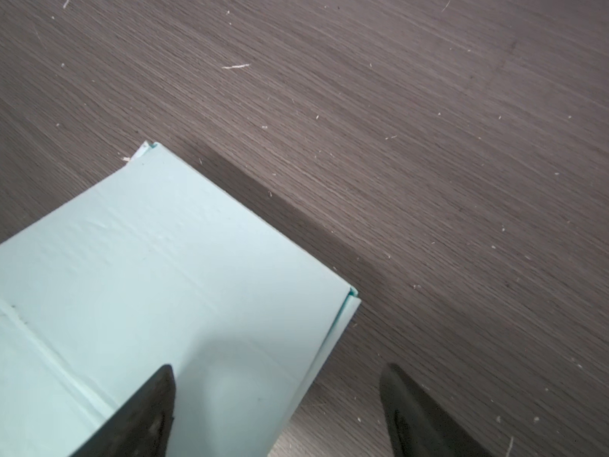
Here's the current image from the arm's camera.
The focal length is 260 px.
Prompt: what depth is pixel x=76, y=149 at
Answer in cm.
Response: 19.4

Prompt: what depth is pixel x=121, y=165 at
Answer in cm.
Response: 19.1

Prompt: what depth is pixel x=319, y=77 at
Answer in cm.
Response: 21.5

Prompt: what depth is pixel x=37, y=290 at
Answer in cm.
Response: 9.9

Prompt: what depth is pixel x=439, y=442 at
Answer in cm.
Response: 6.4

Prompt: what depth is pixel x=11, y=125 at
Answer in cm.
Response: 19.7

